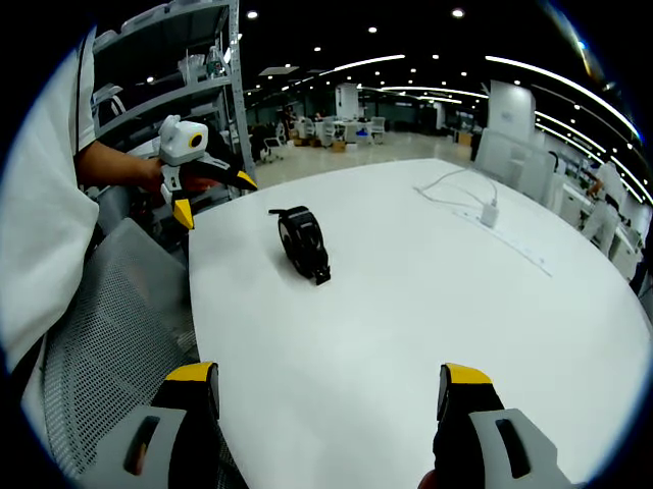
Determine the distance from the spot at (375, 311) to the spot at (325, 157).
A: 159.4 centimeters
B: 345.5 centimeters
B

what is distance of the spot at (375, 311) to the camera
A: 25.6 centimeters
B: 7.0 centimeters
C: 10.8 centimeters
D: 16.7 centimeters
A

From the viewpoint of this shot, is the spot at (325, 157) under 180 centimeters away?
A: No
B: Yes
A

Distance of the spot at (259, 220) from the lens?
A: 45.6 centimeters
B: 89.1 centimeters
A

What's the depth to the spot at (285, 225)?
A: 18.7 centimeters
B: 46.4 centimeters
C: 73.1 centimeters
D: 29.4 centimeters
D

